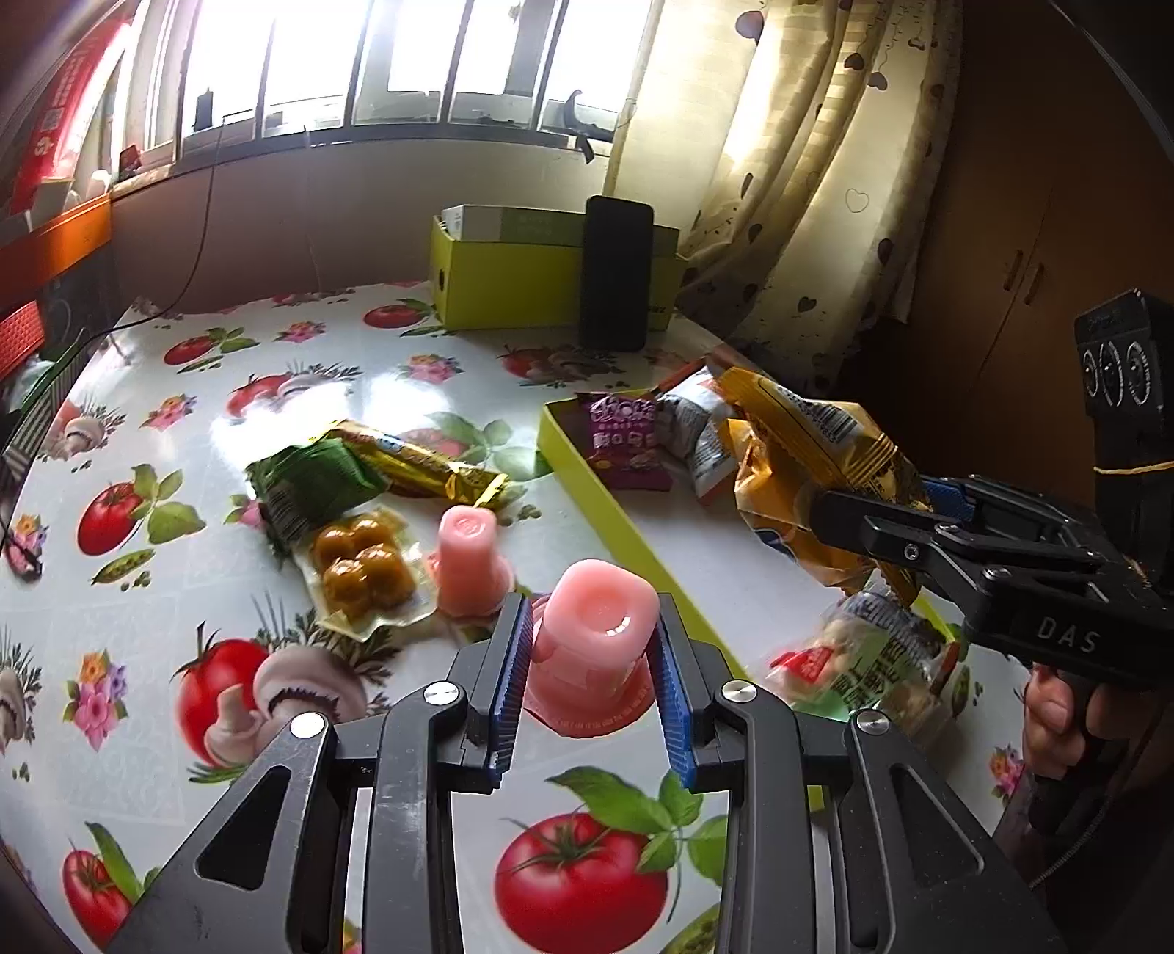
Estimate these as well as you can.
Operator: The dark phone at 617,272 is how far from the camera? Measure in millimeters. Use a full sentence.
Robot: The dark phone at 617,272 sits 416 mm from the camera.
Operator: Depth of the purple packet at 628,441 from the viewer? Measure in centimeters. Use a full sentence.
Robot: From the viewpoint of this photo, the purple packet at 628,441 is 28 cm away.
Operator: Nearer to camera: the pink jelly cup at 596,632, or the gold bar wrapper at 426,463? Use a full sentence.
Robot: Of the pink jelly cup at 596,632 and the gold bar wrapper at 426,463, the lower depth value goes to the pink jelly cup.
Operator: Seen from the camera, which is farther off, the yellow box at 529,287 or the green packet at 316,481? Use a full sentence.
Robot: Of the yellow box at 529,287 and the green packet at 316,481, the one farther from the camera is the yellow box.
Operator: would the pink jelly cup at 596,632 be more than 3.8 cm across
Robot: no
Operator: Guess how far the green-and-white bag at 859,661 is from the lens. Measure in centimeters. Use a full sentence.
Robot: The distance between the lens and the green-and-white bag at 859,661 is 16 cm.
